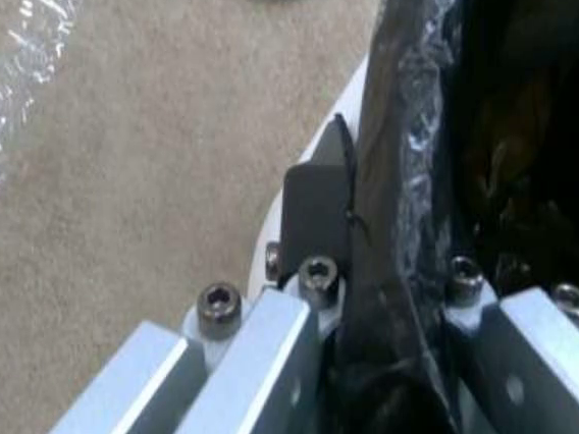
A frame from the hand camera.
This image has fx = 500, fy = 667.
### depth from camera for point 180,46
0.512 meters

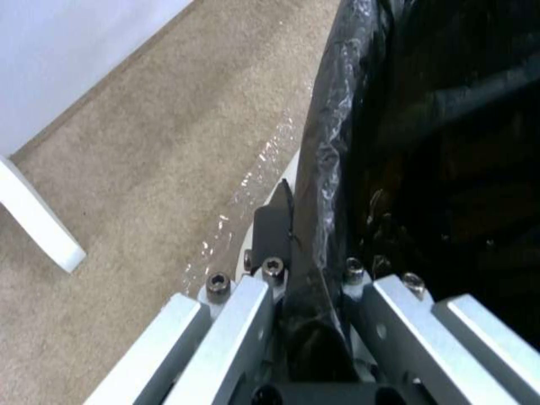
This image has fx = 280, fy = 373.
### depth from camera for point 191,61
0.456 meters

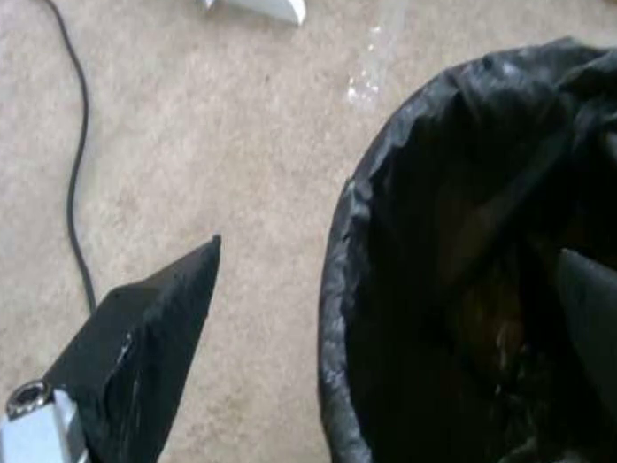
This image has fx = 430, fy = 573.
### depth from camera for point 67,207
0.541 meters

